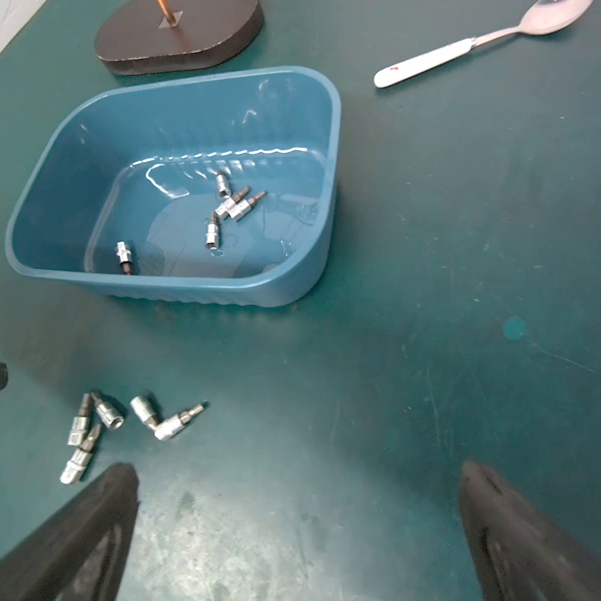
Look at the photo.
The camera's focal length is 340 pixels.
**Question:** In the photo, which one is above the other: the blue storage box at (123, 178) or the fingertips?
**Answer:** In the photo, the blue storage box at (123, 178) is above the fingertips.

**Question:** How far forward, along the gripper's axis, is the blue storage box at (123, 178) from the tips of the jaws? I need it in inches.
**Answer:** Something like 11.4 inches.

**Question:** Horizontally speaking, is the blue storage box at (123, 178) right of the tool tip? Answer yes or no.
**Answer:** No

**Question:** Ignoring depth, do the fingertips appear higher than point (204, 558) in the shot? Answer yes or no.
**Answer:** Yes.

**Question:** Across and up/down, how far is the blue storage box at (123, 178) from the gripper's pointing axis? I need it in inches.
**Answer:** Go 6.8 inches to the left and 1.4 inches up.

